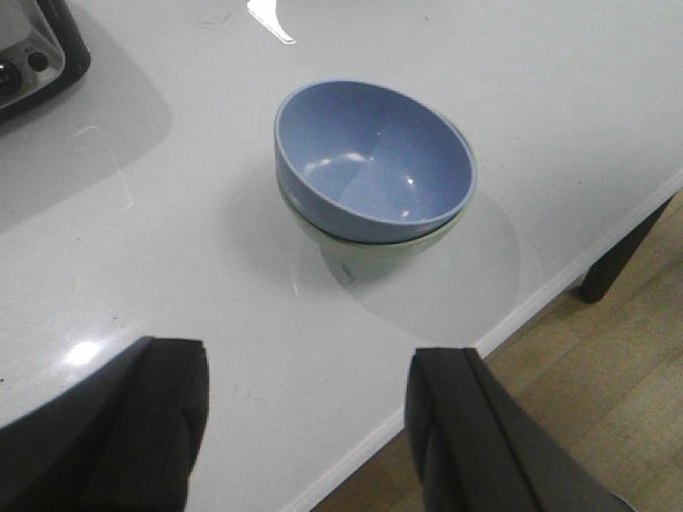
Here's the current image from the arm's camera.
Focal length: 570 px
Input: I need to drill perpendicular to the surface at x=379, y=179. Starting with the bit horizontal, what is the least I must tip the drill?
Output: 81 degrees.
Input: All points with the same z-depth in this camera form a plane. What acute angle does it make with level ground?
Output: 31 degrees.
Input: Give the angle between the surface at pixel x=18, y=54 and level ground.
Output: 73 degrees.
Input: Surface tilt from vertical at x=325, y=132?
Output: 29 degrees.
